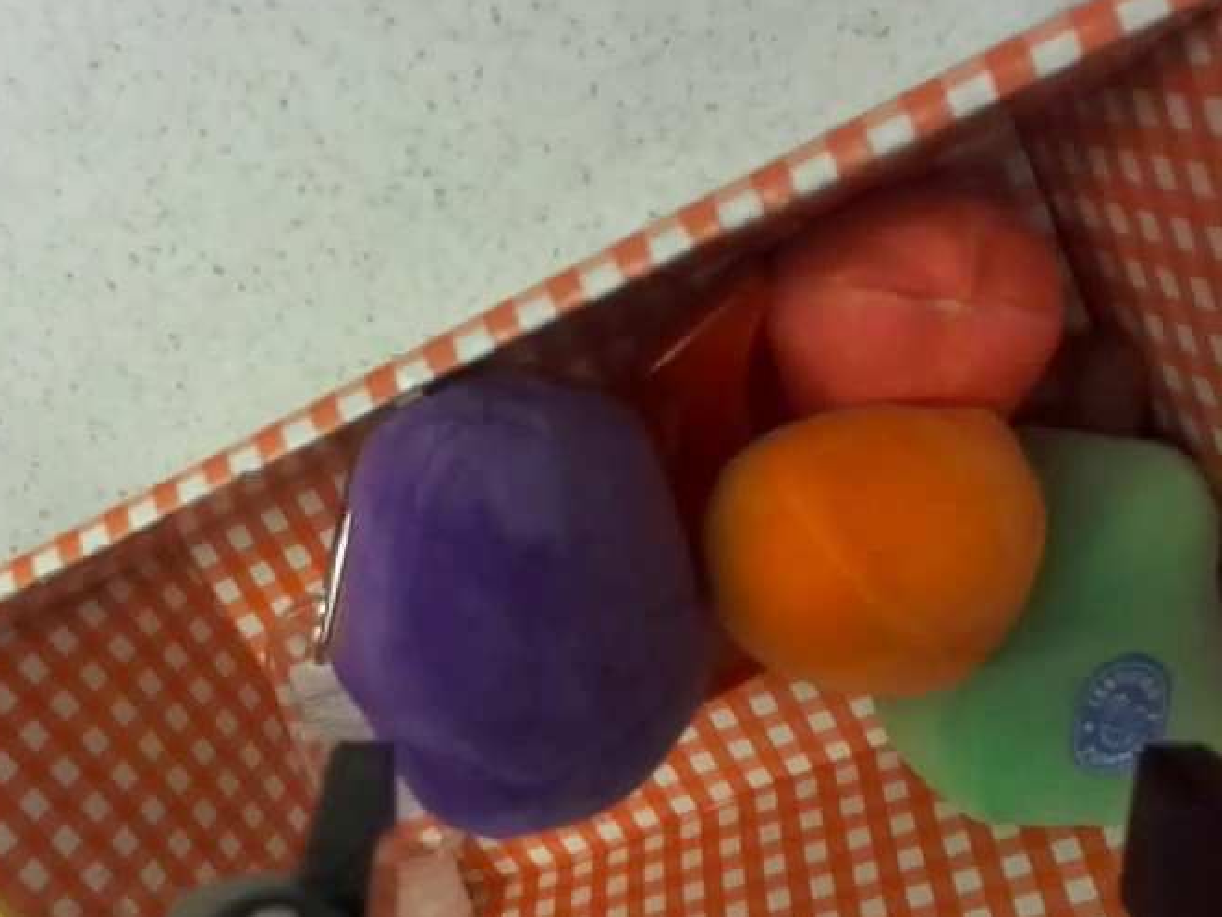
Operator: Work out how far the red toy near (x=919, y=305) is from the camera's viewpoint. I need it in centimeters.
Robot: 22 cm.
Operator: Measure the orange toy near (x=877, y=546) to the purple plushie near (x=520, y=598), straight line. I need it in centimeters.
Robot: 6 cm.
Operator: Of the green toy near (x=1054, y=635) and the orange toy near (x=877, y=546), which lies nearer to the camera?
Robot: The orange toy.
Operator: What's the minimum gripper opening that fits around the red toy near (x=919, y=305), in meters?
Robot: 0.04 m.
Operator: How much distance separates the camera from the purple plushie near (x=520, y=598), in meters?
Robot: 0.20 m.
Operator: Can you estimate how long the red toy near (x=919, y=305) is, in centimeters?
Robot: 5 cm.
